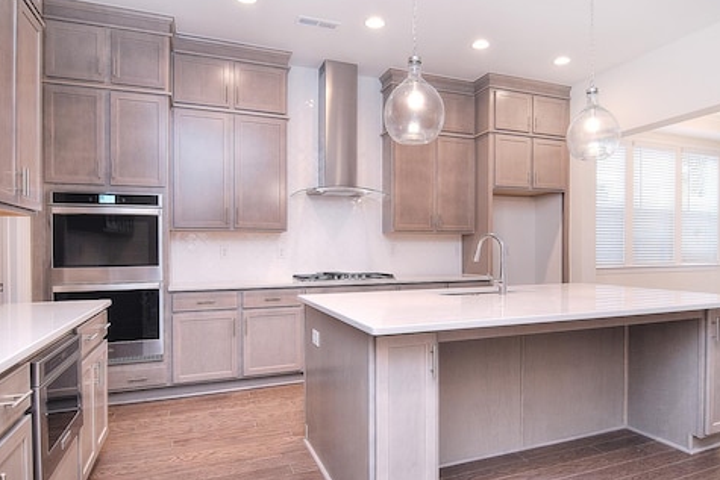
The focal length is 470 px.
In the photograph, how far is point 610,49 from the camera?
4192mm

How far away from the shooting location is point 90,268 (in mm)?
3651

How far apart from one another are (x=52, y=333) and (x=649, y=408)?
3.14 metres

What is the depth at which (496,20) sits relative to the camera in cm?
374

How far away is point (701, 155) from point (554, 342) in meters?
6.21

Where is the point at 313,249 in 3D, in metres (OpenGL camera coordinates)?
(-0.46, -0.10, -4.88)

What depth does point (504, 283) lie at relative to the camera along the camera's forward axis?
288 cm

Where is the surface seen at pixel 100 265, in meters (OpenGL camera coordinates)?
(-1.90, -0.19, -3.68)

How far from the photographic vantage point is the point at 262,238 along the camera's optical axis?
4.70m

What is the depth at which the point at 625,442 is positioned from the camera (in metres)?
2.69

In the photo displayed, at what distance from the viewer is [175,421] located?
3356mm

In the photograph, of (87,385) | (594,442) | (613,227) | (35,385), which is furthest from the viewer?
(613,227)

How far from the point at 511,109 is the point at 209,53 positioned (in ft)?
9.80

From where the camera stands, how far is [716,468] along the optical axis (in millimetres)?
2306

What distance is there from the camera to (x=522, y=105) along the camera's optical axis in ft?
16.4

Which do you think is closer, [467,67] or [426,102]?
[426,102]

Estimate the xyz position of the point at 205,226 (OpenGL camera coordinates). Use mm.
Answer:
(-1320, 114, -4227)

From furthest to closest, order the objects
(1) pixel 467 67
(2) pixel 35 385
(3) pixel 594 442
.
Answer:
1. (1) pixel 467 67
2. (3) pixel 594 442
3. (2) pixel 35 385

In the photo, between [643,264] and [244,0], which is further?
[643,264]

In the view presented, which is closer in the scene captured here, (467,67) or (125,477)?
(125,477)

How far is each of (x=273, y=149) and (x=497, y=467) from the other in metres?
3.23

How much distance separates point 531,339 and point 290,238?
278cm

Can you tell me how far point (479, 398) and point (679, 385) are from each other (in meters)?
1.20
